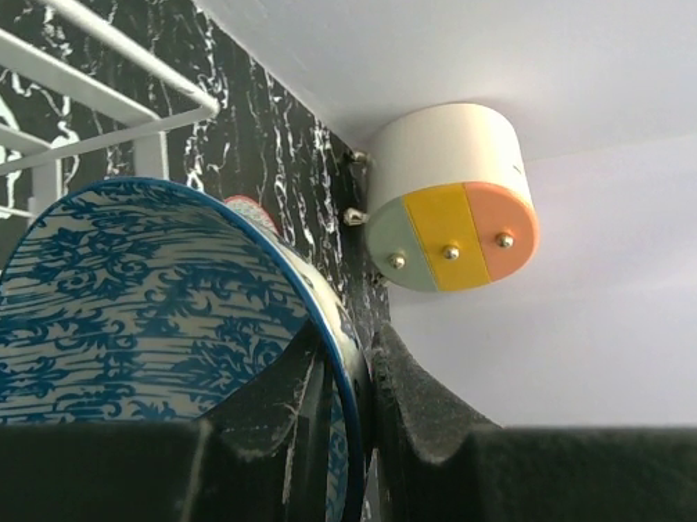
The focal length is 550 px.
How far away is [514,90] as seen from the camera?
2.375 ft

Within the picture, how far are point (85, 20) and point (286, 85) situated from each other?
522 millimetres

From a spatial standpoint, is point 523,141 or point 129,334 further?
point 523,141

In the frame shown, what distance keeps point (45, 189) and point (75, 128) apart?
4.20 inches

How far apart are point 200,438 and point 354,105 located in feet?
2.360

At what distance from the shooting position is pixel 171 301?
0.176 m

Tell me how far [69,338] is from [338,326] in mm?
101

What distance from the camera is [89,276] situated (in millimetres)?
169

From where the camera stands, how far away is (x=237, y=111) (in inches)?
20.43

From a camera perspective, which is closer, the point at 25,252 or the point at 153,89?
the point at 25,252

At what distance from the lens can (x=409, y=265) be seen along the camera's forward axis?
31.26 inches

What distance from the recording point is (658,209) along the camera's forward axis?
868mm

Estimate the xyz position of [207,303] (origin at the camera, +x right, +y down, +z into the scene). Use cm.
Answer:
(-4.5, 1.4, 17.5)

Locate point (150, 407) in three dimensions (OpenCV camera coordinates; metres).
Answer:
(-0.066, 0.049, 0.183)

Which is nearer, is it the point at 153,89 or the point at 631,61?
the point at 153,89

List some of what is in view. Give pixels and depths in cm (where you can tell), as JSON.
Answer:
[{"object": "rack wire", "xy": [93, 27]}, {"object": "drum", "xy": [452, 202], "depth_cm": 69.4}]

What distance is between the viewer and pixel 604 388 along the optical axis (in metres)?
0.847

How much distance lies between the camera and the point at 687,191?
85.9 cm
